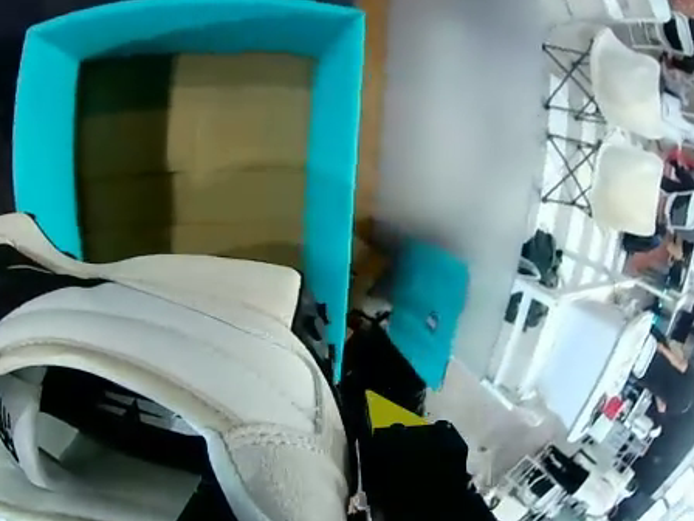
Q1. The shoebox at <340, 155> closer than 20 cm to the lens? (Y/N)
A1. N

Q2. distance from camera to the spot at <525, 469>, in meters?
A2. 3.534 m

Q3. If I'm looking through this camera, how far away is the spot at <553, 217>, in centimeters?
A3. 176.9 cm

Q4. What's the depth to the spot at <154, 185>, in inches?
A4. 12.7 in

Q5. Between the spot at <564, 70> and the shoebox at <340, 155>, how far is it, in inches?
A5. 77.4 in

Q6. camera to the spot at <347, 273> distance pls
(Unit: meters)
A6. 0.292 m

